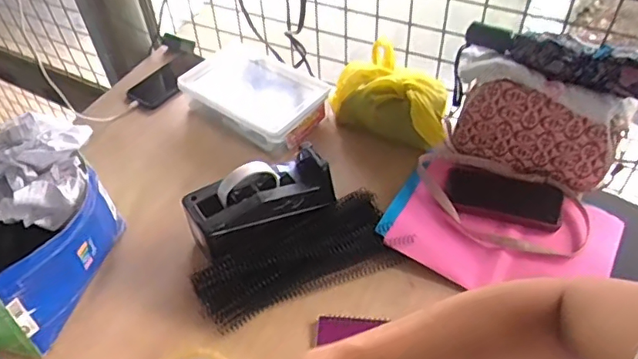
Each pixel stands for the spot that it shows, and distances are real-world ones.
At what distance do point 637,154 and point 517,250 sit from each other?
0.933 feet

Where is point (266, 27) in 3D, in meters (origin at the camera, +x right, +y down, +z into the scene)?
(-0.098, -0.286, 1.014)

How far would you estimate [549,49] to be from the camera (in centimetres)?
72.2

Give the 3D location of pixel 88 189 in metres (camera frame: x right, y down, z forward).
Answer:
(-0.288, 0.013, 0.675)

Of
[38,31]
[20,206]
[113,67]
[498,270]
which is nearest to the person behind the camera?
[20,206]

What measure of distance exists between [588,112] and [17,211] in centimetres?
74.8

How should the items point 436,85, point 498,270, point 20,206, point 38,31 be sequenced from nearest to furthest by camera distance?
point 20,206 < point 498,270 < point 436,85 < point 38,31

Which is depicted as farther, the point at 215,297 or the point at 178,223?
the point at 178,223

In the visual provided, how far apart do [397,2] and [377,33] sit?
72 millimetres

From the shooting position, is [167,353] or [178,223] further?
[178,223]

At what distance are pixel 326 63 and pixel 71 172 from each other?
1.683 feet

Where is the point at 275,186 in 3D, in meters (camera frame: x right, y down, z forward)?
(-0.060, 0.009, 0.742)

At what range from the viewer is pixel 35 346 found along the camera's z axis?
0.648 metres

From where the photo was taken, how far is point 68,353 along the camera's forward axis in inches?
26.25

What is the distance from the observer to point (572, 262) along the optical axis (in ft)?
2.531

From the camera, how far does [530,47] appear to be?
732 mm

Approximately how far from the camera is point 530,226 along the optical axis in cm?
77.5

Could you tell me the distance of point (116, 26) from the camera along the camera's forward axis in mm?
1092

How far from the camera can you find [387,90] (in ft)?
2.803

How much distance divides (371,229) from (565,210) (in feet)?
0.944

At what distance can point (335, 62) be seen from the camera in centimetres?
100.0

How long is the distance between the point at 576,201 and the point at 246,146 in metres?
0.523
